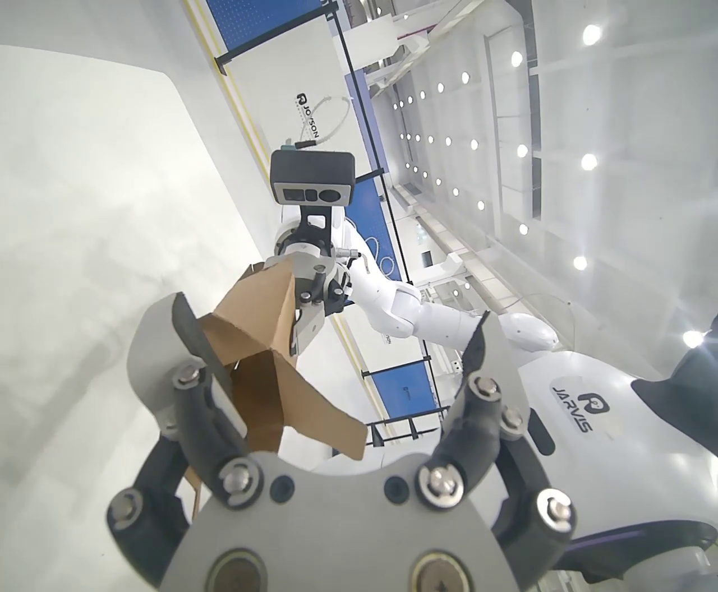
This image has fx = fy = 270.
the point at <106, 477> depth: 0.23 m
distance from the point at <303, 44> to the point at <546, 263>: 4.83 m
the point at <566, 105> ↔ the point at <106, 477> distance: 5.22 m
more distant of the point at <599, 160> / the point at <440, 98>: The point at <440, 98>
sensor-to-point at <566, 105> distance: 3.30 m
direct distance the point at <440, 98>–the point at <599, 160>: 3.78 m
